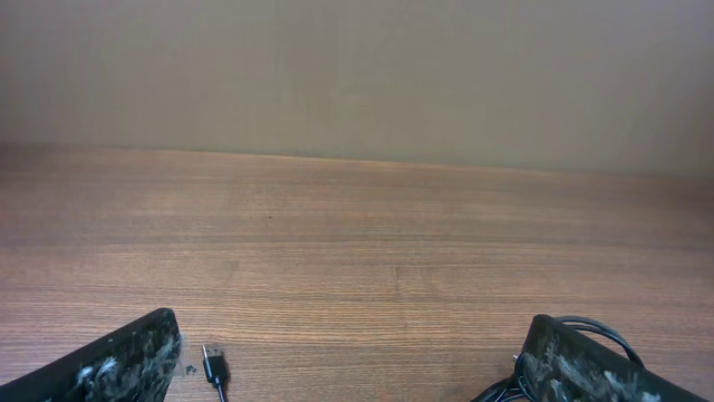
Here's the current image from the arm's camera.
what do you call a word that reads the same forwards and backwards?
a palindrome
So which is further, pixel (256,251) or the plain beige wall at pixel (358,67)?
the plain beige wall at pixel (358,67)
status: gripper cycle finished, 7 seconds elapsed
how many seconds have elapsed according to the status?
the status says 7 seconds have elapsed.
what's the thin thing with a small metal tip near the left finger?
it's a cable with a plug on the end.
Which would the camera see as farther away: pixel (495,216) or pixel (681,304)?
pixel (495,216)
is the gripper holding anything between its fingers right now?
no, the fingers are wide open and nothing is gripped between them.
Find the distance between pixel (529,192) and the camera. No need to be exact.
57 cm
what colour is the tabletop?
the tabletop is brown.
